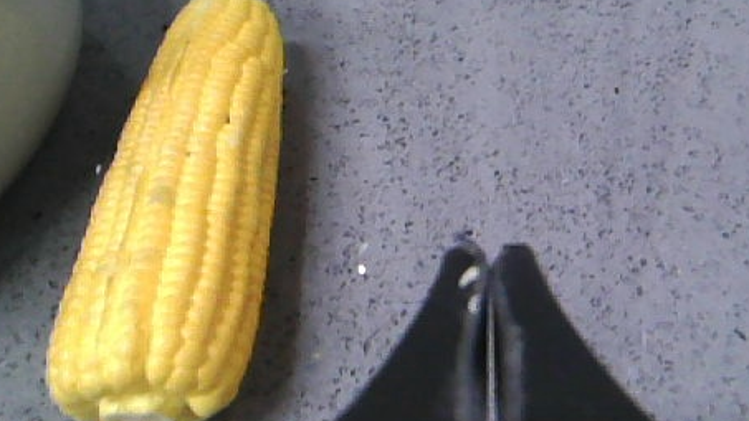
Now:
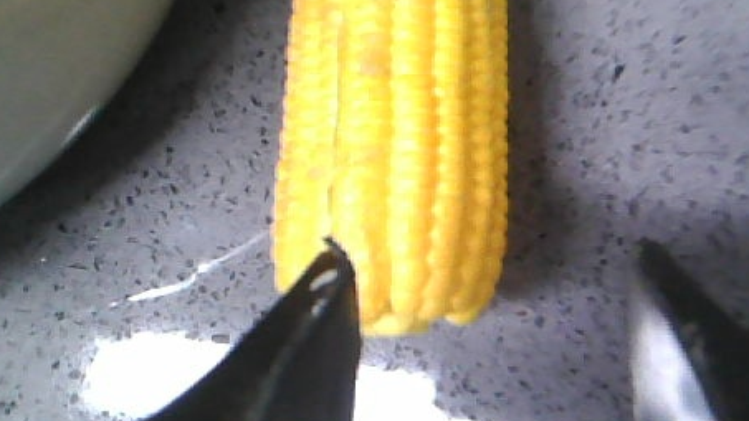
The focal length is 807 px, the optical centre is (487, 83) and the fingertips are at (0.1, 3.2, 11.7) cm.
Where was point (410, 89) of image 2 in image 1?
[188, 213]
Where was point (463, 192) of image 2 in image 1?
[220, 289]
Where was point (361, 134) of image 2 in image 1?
[142, 242]
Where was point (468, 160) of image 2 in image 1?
[227, 270]
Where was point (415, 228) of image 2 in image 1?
[176, 306]
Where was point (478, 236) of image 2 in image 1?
[227, 326]
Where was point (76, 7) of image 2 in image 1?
out of view
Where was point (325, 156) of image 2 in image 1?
[110, 258]
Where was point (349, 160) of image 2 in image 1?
[129, 260]
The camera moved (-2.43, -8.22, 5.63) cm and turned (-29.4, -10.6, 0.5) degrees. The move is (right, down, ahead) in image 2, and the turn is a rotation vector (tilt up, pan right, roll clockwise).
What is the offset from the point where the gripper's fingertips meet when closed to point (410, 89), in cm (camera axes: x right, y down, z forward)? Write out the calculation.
In image 1: (188, 213)
Lens distortion: small
Corrected for the turn = (188, 213) rotated by (29.4, 10.6, -0.5) degrees = (340, -210)
Parallax in y = -210 − 89 = -299 px
Pixels from centre = -210 − 83 = -293 px
Depth = (focal length × move down − pixels from centre × move ahead) / parallax = (807 × (-8.22) − (-293) × 5.63) / (-299) = (-6633.54 − (-1649.59)) / (-299) = -4983.95 / (-299) = 16.7 cm
Right of the camera = (x − centre x) × depth / focal length = (410 − 487) × 16.7 / 807 = -1.6 cm
Down from the camera = (y − centre y) × depth / focal length = (89 − 83) × 16.7 / 807 = 0.1 cm
From the fingertips = (right, down, depth) − fingertips = (-1.6, 0.1, 16.7) − (0.1, 3.2, 11.7) = (-1.7, -3.1, 5.0) cm
Would the fingertips close on that exact spot? no
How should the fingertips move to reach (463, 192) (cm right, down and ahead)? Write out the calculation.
In image 1: (220, 289)
Lens distortion: small
Corrected for the turn = (220, 289) rotated by (29.4, 10.6, -0.5) degrees = (380, -134)
Parallax in y = -134 − 192 = -326 px
Pixels from centre = -134 − 83 = -217 px
Depth = (focal length × move down − pixels from centre × move ahead) / parallax = (807 × (-8.22) − (-217) × 5.63) / (-326) = (-6633.54 − (-1221.71)) / (-326) = -5411.83 / (-326) = 16.6 cm
Right of the camera = (x − centre x) × depth / focal length = (463 − 487) × 16.6 / 807 = -0.5 cm
Down from the camera = (y − centre y) × depth / focal length = (192 − 83) × 16.6 / 807 = 2.2 cm
From the fingertips = (right, down, depth) − fingertips = (-0.5, 2.2, 16.6) − (0.1, 3.2, 11.7) = (-0.6, -1.0, 4.9) cm
Would the fingertips close on that exact spot? no
